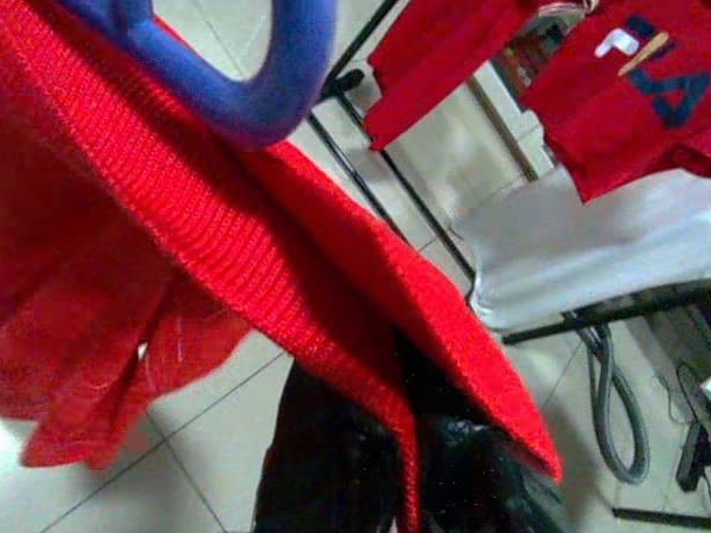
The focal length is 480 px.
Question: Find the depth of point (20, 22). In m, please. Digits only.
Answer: 0.065

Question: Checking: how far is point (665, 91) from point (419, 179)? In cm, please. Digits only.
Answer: 58.3

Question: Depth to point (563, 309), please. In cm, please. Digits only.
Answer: 90.1

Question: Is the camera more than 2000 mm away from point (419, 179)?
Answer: no

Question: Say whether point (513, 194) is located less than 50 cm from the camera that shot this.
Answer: no

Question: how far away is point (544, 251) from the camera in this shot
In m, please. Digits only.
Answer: 0.956

